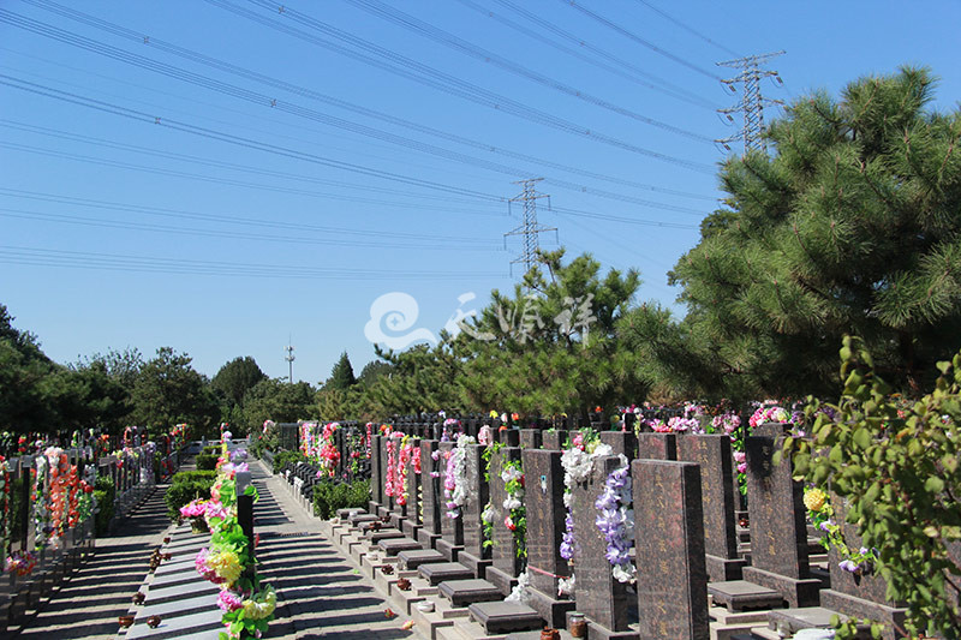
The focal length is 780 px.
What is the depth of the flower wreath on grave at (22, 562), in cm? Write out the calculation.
Edges: (5, 563), (36, 563)
Physical size ~ 33.2 cm
Size in pixels = 36 - 5 = 31 px
Depth = focal length * physical size / size in pixels = 780 * 33.2 / 31 = 835.4 cm
